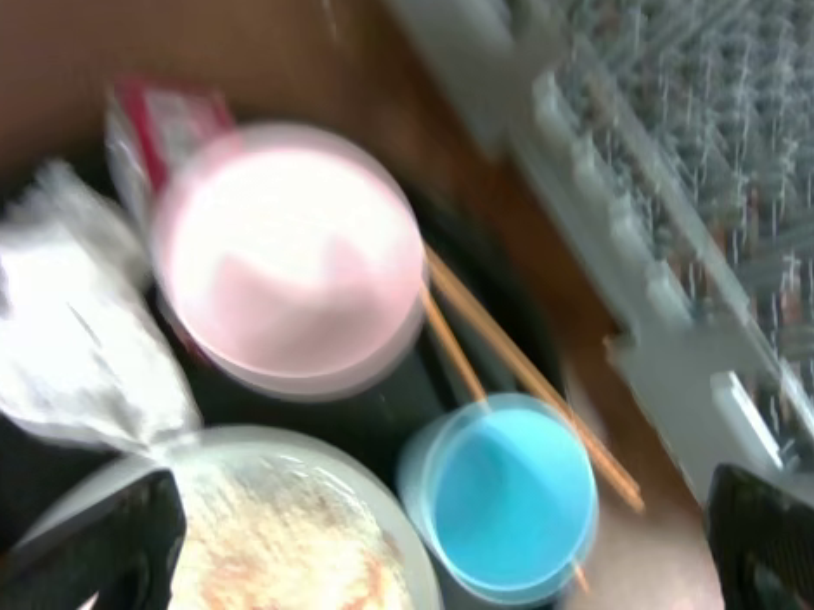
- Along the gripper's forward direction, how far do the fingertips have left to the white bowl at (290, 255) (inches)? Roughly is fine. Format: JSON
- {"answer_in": 8}
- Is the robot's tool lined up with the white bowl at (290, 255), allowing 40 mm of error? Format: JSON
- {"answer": false}
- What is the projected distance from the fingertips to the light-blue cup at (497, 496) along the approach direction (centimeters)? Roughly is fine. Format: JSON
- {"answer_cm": 13}
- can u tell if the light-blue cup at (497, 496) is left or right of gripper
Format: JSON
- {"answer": "right"}
